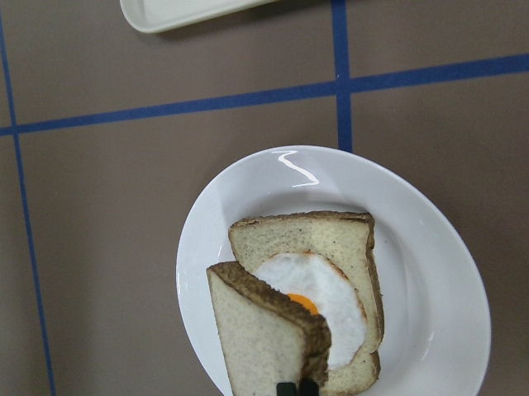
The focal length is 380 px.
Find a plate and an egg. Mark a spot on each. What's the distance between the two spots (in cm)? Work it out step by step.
Plate: pixel (434, 351), depth ≈ 24.5 cm
Egg: pixel (312, 282), depth ≈ 26.5 cm
Difference across the image ≈ 8.5 cm
Depth difference = 26.5 - 24.5 = 2.0 cm
Straight-line distance = √(difference across the image² + depth difference²) = √(8.5² + 2.0²) = 8.7 cm
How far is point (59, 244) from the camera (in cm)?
43.9
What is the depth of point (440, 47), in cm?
23.4
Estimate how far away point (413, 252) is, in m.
0.242
